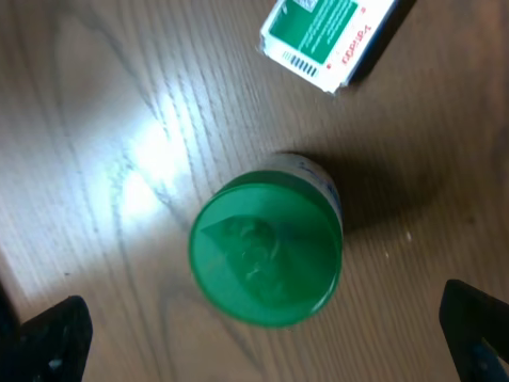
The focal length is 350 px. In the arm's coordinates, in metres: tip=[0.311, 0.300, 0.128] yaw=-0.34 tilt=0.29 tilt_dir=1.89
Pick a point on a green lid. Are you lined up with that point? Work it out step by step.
Green lid: pixel (265, 234)
Going straight down, the gripper lands at: (277, 254)
Gap right in the image ≈ -0.005 m
Gap up in the image ≈ 0.008 m
Image right, in the arm's axes = (cos(yaw), sin(yaw)) = (cos(-0.34), sin(-0.34)) = (0.943, -0.333)
Image up, in the arm's axes = (-sin(yaw), cos(yaw)) = (0.333, 0.943)
Move = gap right * image right + gap up * image up = -0.005 * (0.943, -0.333) + 0.008 * (0.333, 0.943) = (-0.002, 0.009) m
Goal = tip + move = (0.311, 0.300) + (-0.002, 0.009) = (0.309, 0.309) m
Distance to move = sqrt((-0.002)^2 + 0.009^2) = 0.009 m
Lined up (within 0.02 m)? 0.009 < 0.02, so yes
